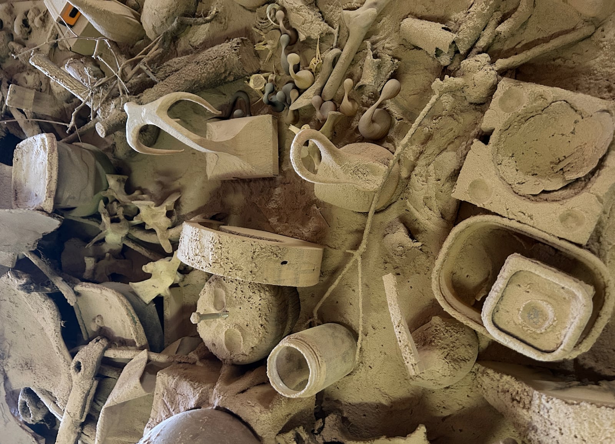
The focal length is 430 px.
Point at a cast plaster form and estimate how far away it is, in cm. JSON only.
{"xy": [536, 308], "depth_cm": 60.1}
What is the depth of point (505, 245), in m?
0.730
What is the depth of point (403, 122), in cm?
82.3
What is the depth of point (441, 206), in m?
0.768
